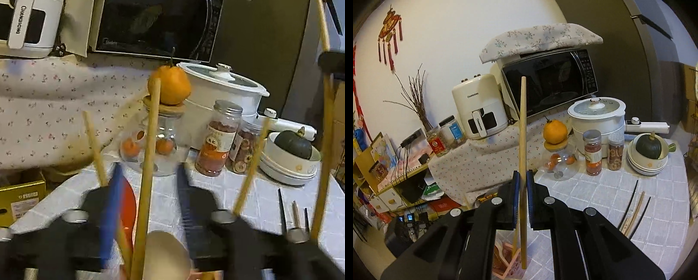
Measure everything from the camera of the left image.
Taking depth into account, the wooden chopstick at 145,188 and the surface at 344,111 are 151.7 cm apart.
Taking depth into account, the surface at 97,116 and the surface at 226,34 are 65.1 cm apart.
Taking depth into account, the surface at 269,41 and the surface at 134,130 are 66.6 cm apart.
